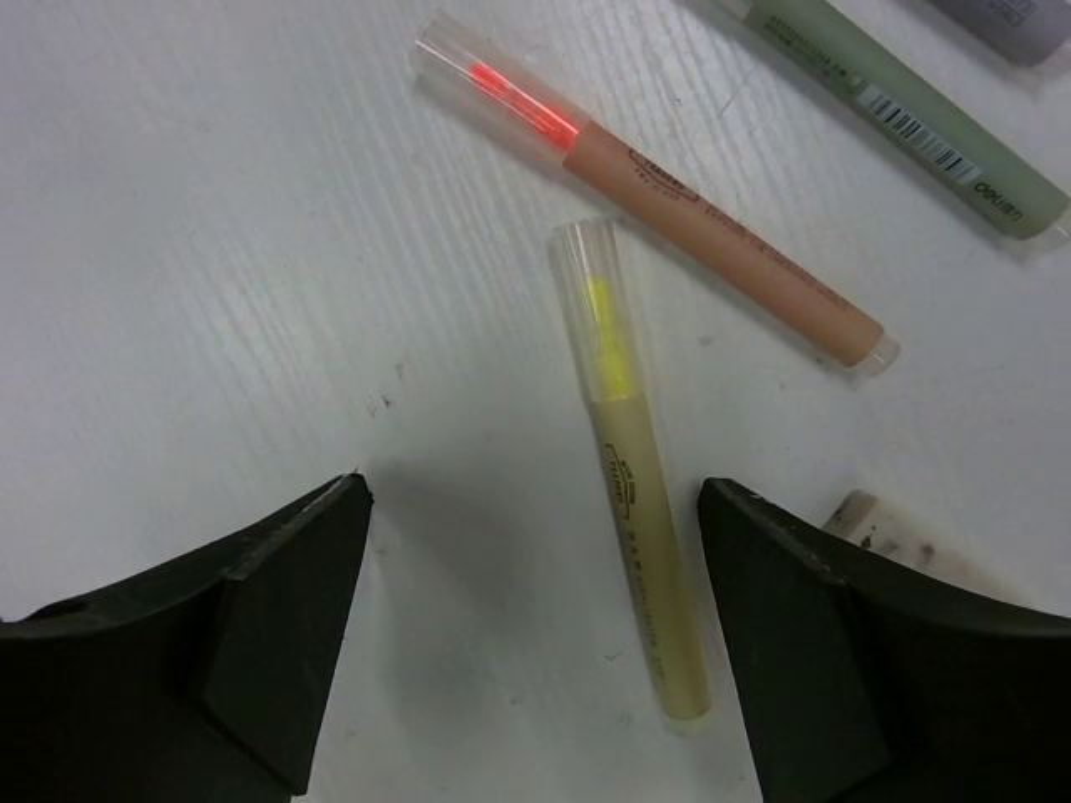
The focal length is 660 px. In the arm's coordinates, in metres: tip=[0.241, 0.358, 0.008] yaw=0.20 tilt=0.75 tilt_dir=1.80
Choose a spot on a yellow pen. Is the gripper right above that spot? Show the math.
Yellow pen: at (628, 536)
Spot straight below the gripper: (530, 488)
Gap right in the picture ~ 0.022 m
Gap up in the picture ~ -0.011 m
Picture right, in the arm's axes = (cos(yaw), sin(yaw)) = (cos(0.20), sin(0.20)) = (0.980, 0.199)
Picture up, in the arm's axes = (-sin(yaw), cos(yaw)) = (-0.199, 0.980)
Move = gap right * picture right + gap up * picture up = 0.022 * (0.980, 0.199) + (-0.011) * (-0.199, 0.980) = (0.024, -0.006) m
New position = tip + move = (0.241, 0.358) + (0.024, -0.006) = (0.265, 0.352) m
Length of the move = sqrt(0.024**2 + (-0.006)**2) = 0.025 m
Lined up (within 0.02 m)? 0.025 >= 0.02, so no
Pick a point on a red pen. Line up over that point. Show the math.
Red pen: at (670, 219)
Spot straight below the gripper: (530, 488)
Gap right in the picture ~ 0.030 m
Gap up in the picture ~ 0.059 m
Picture right, in the arm's axes = (cos(yaw), sin(yaw)) = (cos(0.20), sin(0.20)) = (0.980, 0.199)
Picture up, in the arm's axes = (-sin(yaw), cos(yaw)) = (-0.199, 0.980)
Move = gap right * picture right + gap up * picture up = 0.030 * (0.980, 0.199) + 0.059 * (-0.199, 0.980) = (0.018, 0.064) m
New position = tip + move = (0.241, 0.358) + (0.018, 0.064) = (0.259, 0.422) m
Length of the move = sqrt(0.018**2 + 0.064**2) = 0.066 m
Lined up before the move (within 0.02 m)? 0.066 >= 0.02, so no
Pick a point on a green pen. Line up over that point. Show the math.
Green pen: at (904, 117)
Spot straight below the gripper: (530, 488)
Gap right in the picture ~ 0.076 m
Gap up in the picture ~ 0.078 m
Picture right, in the arm's axes = (cos(yaw), sin(yaw)) = (cos(0.20), sin(0.20)) = (0.980, 0.199)
Picture up, in the arm's axes = (-sin(yaw), cos(yaw)) = (-0.199, 0.980)
Move = gap right * picture right + gap up * picture up = 0.076 * (0.980, 0.199) + 0.078 * (-0.199, 0.980) = (0.059, 0.092) m
New position = tip + move = (0.241, 0.358) + (0.059, 0.092) = (0.300, 0.450) m
Length of the move = sqrt(0.059**2 + 0.092**2) = 0.109 m
Lined up before the move (within 0.02 m)? 0.109 >= 0.02, so no
